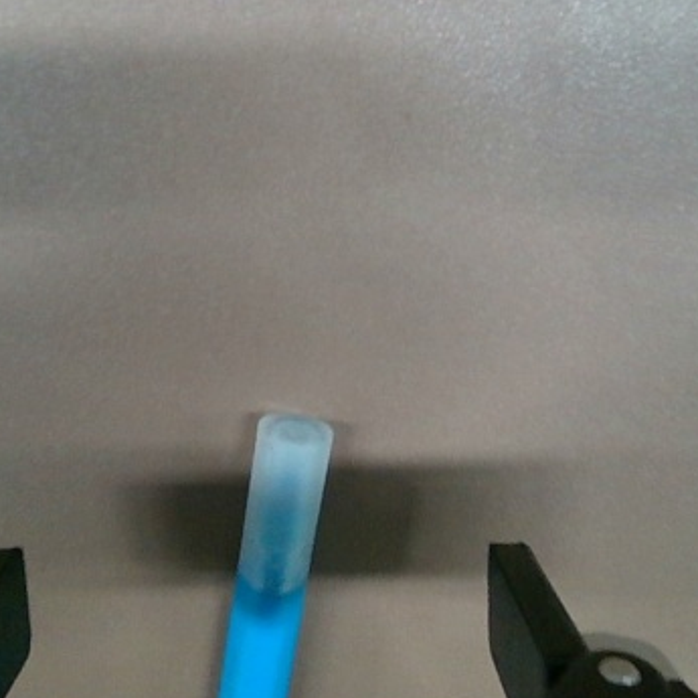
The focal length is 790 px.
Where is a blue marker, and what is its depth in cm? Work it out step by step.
Position in the image: (294, 444)
Opposite edges: (237, 583), (305, 593)
Size in the image = √((305 - 237)² + (593 - 583)²) = 69 px
Real size ≈ 1.5 cm
Distance = focal length · real size / size in the image = 790 · 1.5 / 69 = 17.2 cm
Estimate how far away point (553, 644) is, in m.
0.114
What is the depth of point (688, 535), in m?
0.168
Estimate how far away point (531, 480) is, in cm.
16.6
